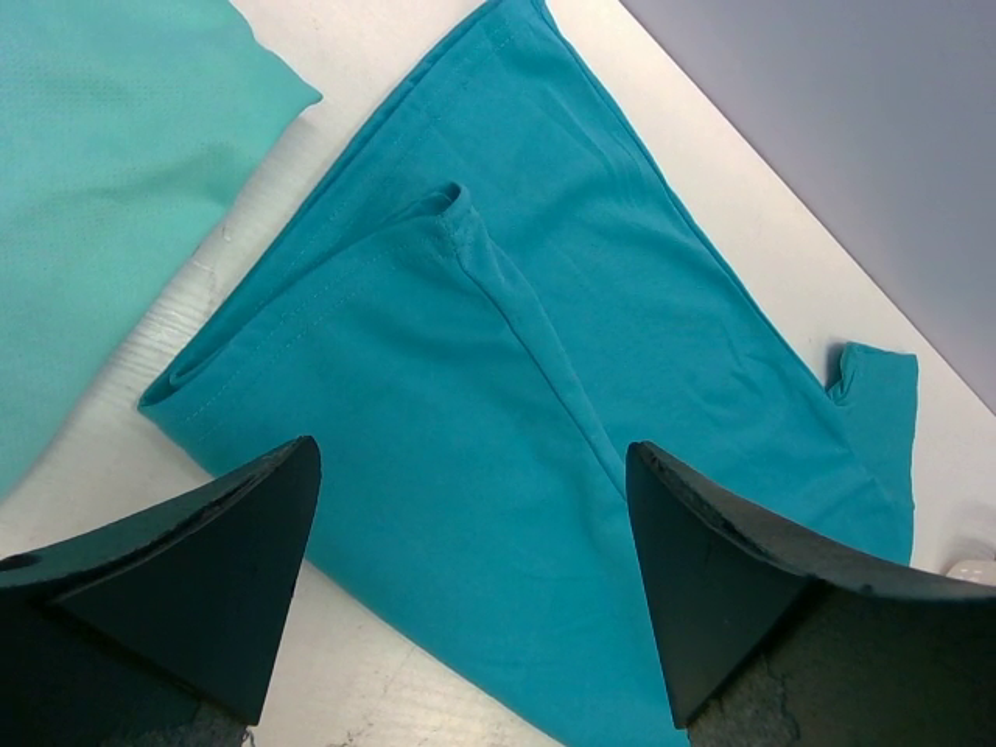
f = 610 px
The depth of the cloth seen at (475, 545) is 29.5 cm.
